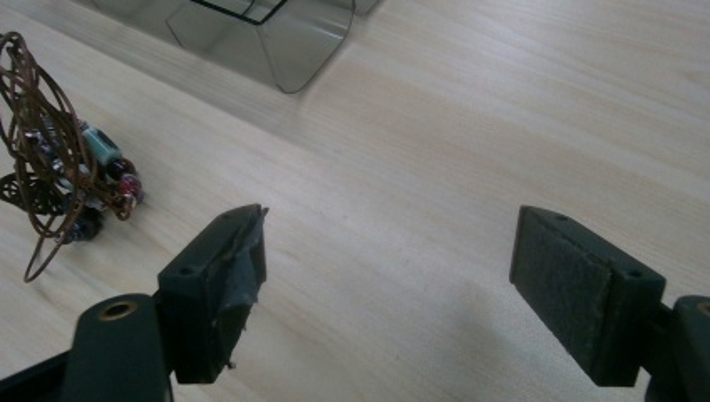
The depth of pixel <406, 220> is 14.0 cm.
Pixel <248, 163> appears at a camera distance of 15.5 cm.
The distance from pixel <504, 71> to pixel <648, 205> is 8.2 cm.
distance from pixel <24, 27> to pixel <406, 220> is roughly 24.6 cm
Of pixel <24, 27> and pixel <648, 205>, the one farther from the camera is pixel <24, 27>.
